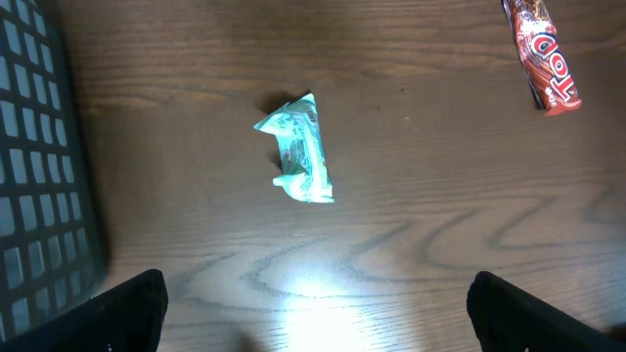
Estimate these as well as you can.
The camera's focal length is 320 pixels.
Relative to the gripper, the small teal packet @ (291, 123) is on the left.
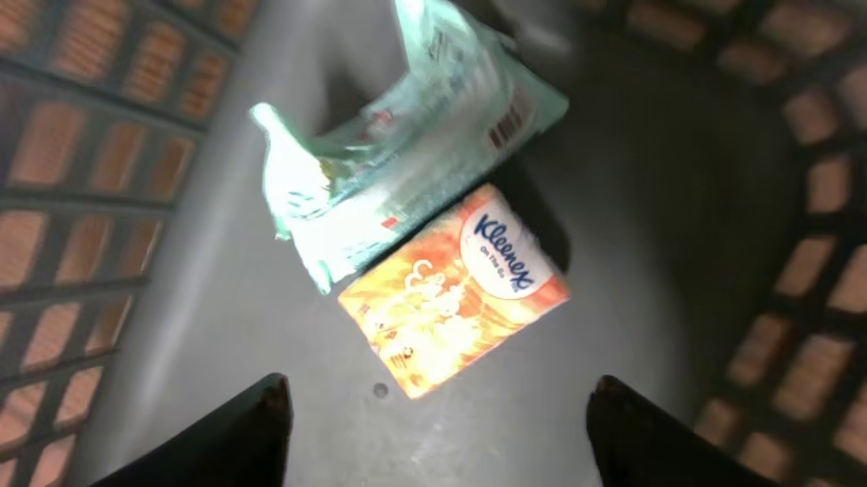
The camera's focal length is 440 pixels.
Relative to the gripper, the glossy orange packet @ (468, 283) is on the right.
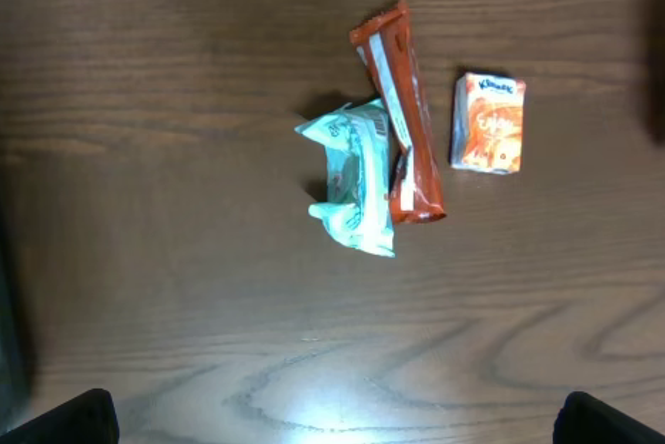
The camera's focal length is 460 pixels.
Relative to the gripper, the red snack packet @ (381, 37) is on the right.
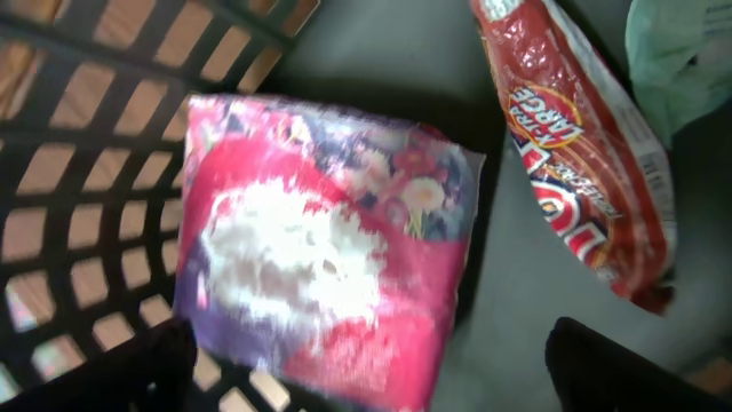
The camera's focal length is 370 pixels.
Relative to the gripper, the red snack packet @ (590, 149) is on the right.
